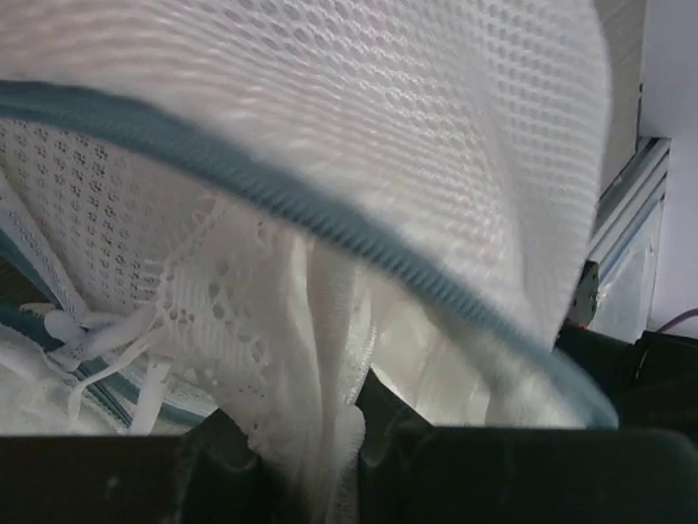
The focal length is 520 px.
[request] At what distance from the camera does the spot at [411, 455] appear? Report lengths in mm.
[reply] Approximately 33 mm.
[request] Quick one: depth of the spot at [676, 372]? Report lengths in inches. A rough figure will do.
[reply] Somewhere near 14 in.
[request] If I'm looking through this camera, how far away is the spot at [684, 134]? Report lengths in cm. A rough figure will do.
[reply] Estimated at 58 cm.
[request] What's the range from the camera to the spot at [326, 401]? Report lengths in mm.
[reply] Its depth is about 80 mm.
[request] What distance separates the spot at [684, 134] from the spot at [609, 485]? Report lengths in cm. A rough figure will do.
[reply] Looks like 67 cm.
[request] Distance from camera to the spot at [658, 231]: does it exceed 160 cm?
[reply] no
